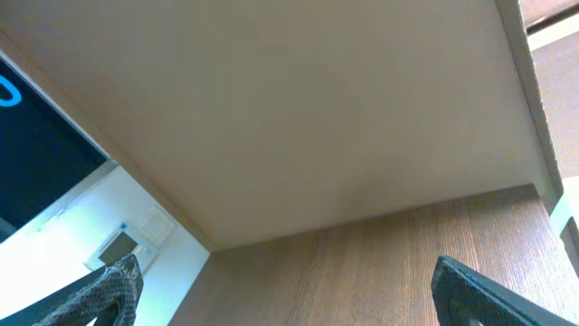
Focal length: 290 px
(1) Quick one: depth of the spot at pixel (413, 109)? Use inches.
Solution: 17.7 inches.
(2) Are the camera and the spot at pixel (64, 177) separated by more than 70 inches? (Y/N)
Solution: N.
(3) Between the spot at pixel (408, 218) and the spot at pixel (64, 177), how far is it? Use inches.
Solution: 31.5 inches.
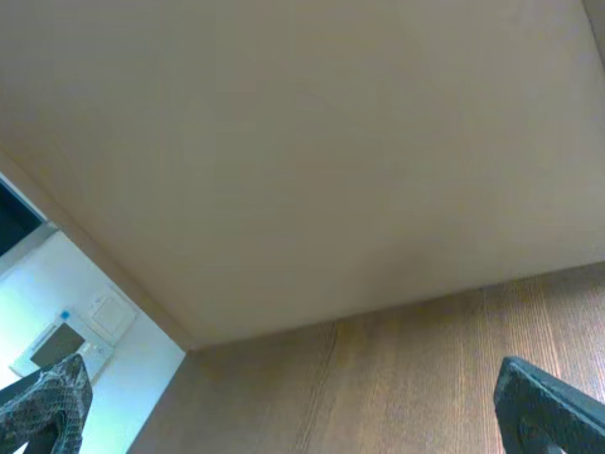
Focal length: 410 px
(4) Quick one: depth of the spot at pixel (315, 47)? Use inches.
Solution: 17.4 inches.
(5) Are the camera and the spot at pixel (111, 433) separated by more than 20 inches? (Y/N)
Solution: Y.
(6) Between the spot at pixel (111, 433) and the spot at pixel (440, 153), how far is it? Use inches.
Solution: 28.7 inches.
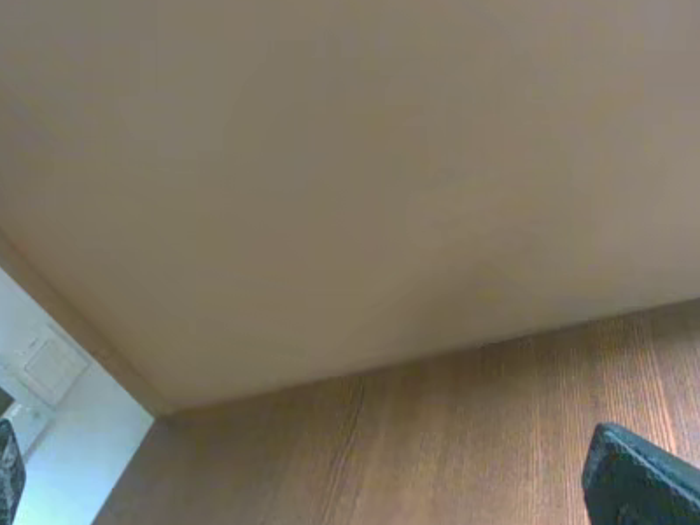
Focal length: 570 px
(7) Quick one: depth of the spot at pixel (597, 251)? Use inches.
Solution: 20.0 inches.
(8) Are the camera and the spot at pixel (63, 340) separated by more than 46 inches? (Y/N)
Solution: N.
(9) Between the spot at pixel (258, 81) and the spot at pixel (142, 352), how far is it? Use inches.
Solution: 19.0 inches.
